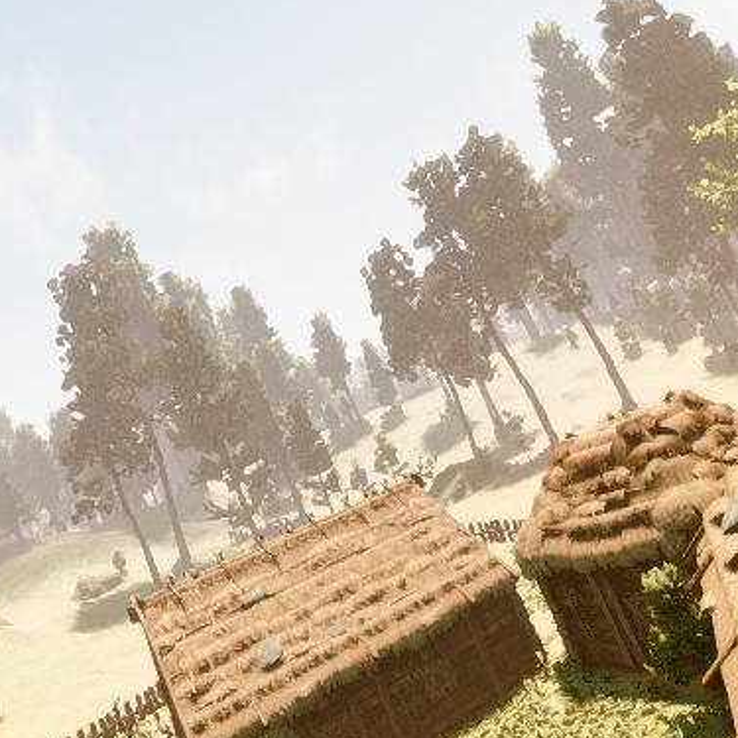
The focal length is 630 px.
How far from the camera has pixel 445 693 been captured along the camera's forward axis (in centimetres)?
2162

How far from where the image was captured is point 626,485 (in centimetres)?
1777

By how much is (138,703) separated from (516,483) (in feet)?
127

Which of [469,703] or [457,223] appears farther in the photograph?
[457,223]

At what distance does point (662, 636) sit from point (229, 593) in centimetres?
1447

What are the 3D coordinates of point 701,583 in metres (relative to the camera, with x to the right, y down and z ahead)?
(6.62, 4.32, 13.12)

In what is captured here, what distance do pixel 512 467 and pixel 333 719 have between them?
54.9 m

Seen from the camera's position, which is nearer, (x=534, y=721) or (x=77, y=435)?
(x=534, y=721)

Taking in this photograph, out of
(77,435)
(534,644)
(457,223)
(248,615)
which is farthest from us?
(457,223)

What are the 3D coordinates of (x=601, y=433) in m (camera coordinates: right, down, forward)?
(6.78, 1.94, 19.12)

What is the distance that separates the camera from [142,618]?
71.1 ft

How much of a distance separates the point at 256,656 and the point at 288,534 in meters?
5.42

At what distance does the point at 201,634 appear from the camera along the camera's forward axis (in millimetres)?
21059

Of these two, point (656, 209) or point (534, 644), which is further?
point (656, 209)

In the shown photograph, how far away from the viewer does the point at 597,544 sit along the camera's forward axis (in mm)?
17729

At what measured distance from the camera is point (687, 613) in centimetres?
1427

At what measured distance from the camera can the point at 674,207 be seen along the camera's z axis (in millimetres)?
76168

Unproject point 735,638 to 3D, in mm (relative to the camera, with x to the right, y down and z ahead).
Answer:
(5249, 3908, 9477)

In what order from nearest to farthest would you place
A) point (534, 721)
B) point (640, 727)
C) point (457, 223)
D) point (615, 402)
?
point (640, 727) < point (534, 721) < point (457, 223) < point (615, 402)

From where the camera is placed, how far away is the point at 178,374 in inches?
2997

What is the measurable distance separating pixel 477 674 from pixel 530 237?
2177 inches

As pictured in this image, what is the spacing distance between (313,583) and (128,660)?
107ft

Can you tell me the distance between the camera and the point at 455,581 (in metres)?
23.1
